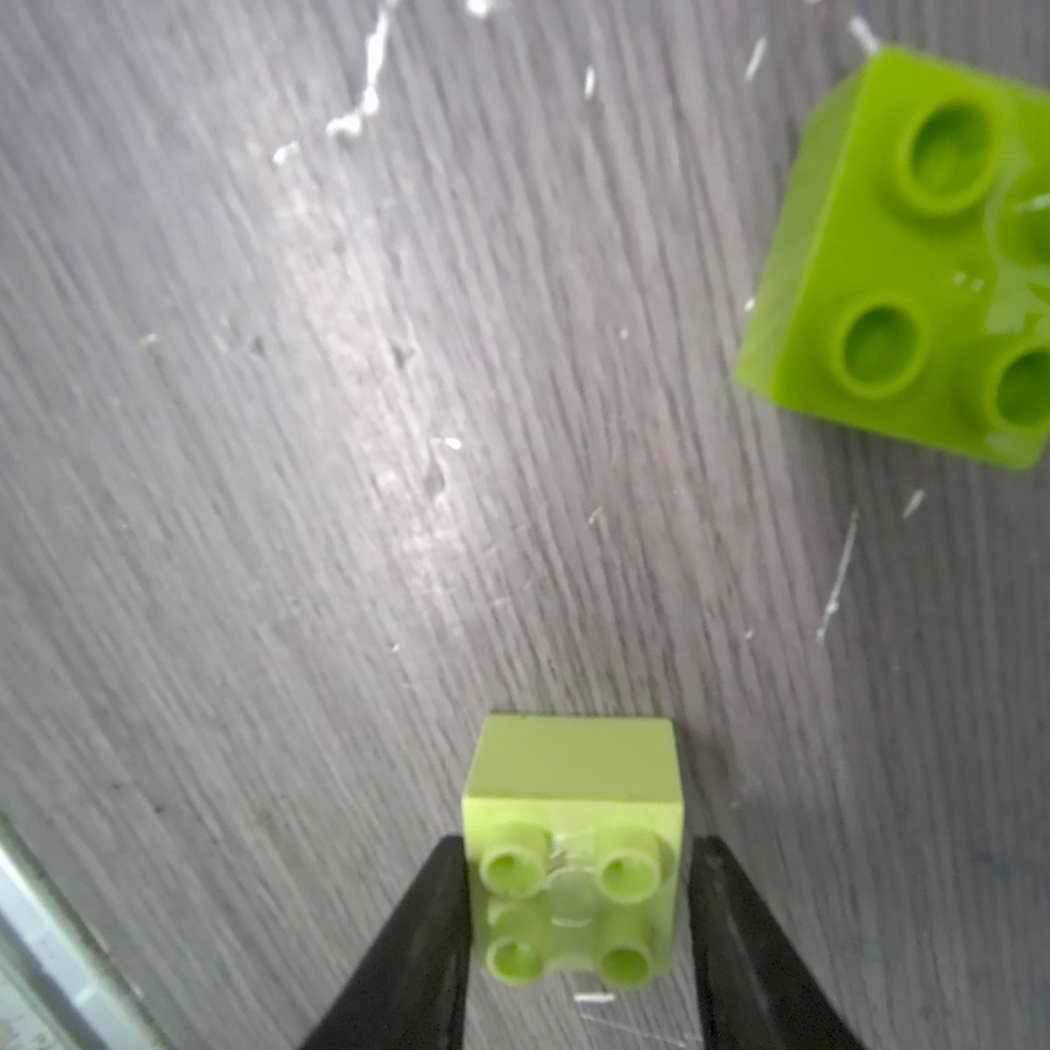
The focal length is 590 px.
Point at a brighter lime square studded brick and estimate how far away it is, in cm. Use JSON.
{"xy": [979, 199], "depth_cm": 5.8}
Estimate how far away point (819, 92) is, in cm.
7.2
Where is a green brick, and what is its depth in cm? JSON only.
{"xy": [570, 793], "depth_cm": 8.5}
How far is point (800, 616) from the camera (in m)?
0.094
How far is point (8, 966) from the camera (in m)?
0.127
